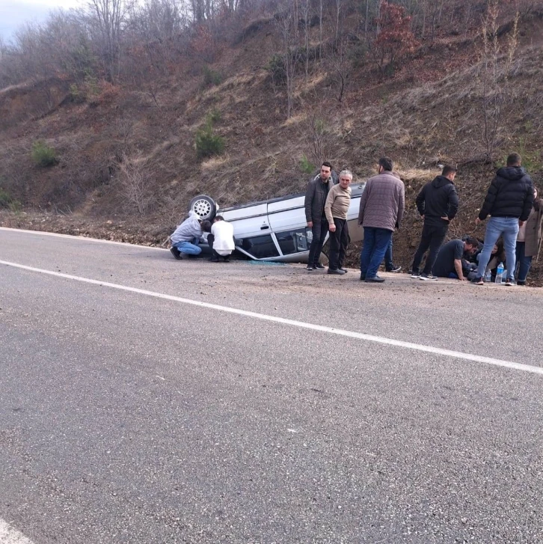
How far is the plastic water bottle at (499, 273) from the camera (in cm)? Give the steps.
Endpoints: (501, 262), (499, 283)
Actual span ≈ 36.2 cm
Span in pixels = √((501 - 499)² + (283 - 262)²) = 21 px
Focal length ≈ 500 px
Depth = focal length × actual span / span in pixels = 500 × 36.2 / 21 = 861.9 cm
